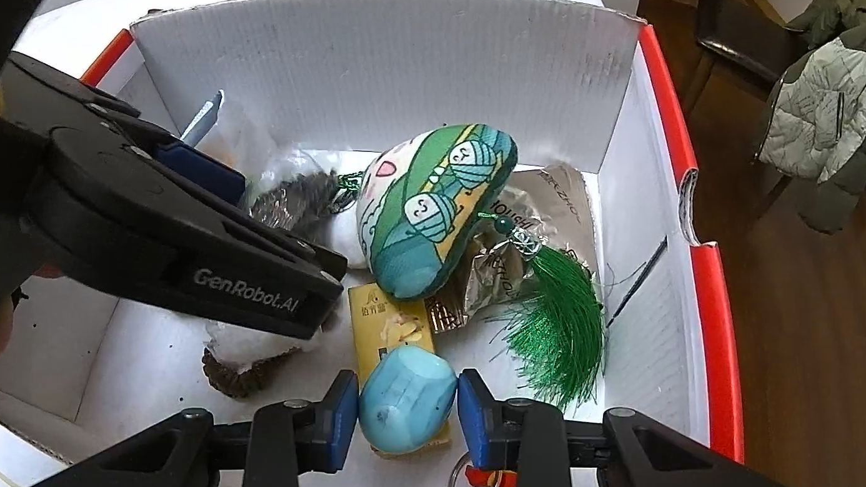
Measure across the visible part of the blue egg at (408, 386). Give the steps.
Real size ≈ 3.5 cm
Opposite edges: (398, 456), (415, 345)
Apparent size = sqrt((415 - 398)^2 + (456 - 345)^2) = 112 px
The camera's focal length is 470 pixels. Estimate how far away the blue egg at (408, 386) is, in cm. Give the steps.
Depth = focal length * real size / apparent size = 470 * 3.5 / 112 = 14.7 cm
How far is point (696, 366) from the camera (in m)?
0.110
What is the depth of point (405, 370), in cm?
14.0
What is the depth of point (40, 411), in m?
0.174
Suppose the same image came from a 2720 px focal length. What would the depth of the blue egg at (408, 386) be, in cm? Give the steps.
Depth = focal length * real size / apparent size = 2720 * 3.5 / 112 = 85.0 cm
